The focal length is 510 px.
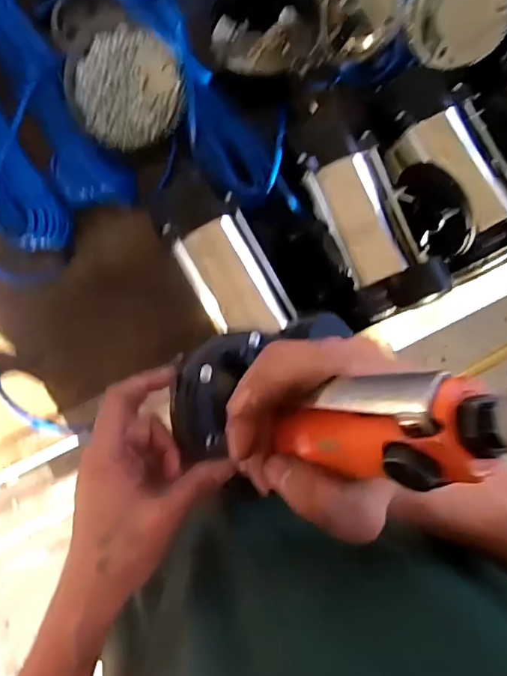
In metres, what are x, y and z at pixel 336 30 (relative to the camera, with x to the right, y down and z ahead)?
(0.100, -0.370, 0.599)

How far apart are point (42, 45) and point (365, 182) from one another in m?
0.414

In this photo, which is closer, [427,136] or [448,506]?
[448,506]

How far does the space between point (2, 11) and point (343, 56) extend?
41.0cm

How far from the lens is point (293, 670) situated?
0.874 feet

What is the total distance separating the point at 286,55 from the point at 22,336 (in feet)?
1.512

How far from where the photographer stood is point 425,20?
57.9cm

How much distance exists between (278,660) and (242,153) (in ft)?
1.609

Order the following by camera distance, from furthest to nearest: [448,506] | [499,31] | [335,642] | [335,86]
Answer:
[335,86], [499,31], [448,506], [335,642]

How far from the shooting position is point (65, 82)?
565mm

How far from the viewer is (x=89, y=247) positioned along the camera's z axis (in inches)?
24.24

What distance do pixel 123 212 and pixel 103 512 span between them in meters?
0.397

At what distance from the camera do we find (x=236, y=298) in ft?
1.775

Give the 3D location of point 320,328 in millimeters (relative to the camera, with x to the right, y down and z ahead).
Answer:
(55, -9, 429)

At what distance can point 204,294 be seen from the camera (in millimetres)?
536

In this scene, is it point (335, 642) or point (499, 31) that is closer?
point (335, 642)

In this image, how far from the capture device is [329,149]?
0.575 metres

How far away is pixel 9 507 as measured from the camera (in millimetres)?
611

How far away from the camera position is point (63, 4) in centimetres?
59.5

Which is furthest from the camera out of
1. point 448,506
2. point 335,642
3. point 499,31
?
point 499,31

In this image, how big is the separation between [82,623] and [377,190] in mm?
472

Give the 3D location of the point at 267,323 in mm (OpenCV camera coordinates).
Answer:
(15, -17, 538)
